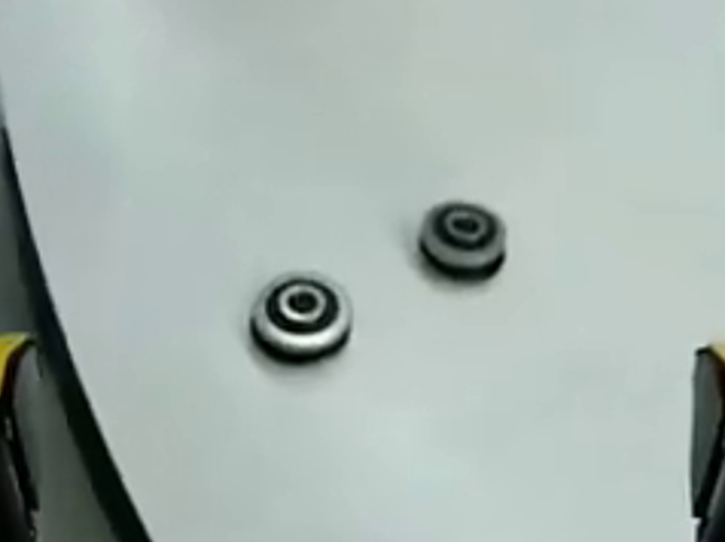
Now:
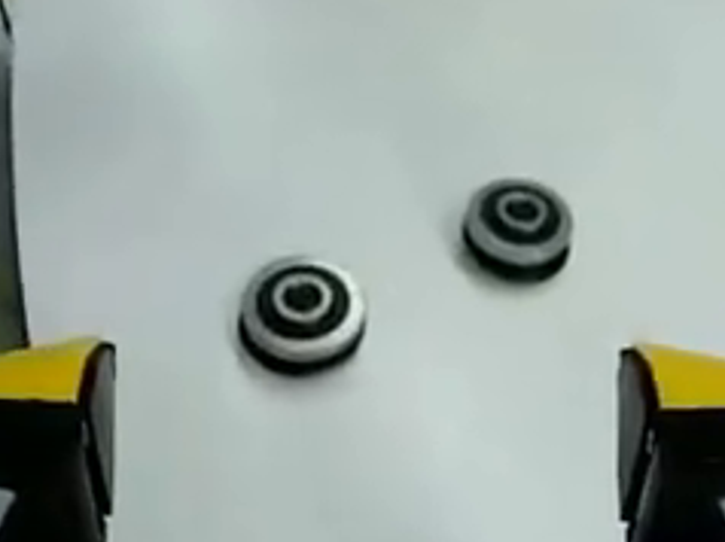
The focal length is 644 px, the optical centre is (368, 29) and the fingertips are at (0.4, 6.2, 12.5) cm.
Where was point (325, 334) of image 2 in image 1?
[322, 331]
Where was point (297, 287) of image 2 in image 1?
[297, 295]
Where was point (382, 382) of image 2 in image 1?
[367, 366]
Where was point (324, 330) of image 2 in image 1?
[320, 328]
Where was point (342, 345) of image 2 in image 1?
[335, 340]
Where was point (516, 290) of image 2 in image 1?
[464, 289]
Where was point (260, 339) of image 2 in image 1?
[270, 337]
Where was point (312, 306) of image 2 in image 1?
[310, 309]
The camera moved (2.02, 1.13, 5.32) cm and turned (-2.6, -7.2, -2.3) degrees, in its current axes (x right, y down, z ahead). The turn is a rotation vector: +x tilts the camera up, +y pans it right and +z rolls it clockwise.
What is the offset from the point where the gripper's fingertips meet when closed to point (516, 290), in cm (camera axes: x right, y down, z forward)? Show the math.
Match in image 1: (464, 289)
Lens distortion: large, but it mostly cancels out here
With the camera's turn undone = (464, 289) rotated by (2.6, 7.2, 2.3) degrees = (536, 267)
Shift in y = 267 − 290 = -23 px
Pixels from centre = 267 − 29 = 238 px
Depth = (focal length × move down − pixels from centre × move ahead) / shift = (644 × 1.13 − 238 × 5.32) / (-23) = (727.72 − 1266.16) / (-23) = -538.44 / (-23) = 23.4 cm
Right of the camera ≈ 5.8 cm
Down from the camera ≈ 10.2 cm
Offset = (right, down, depth) − fingertips = (5.8, 10.2, 23.4) − (0.4, 6.2, 12.5) = (5.4, 4.0, 10.9) cm
Between the fingers? no
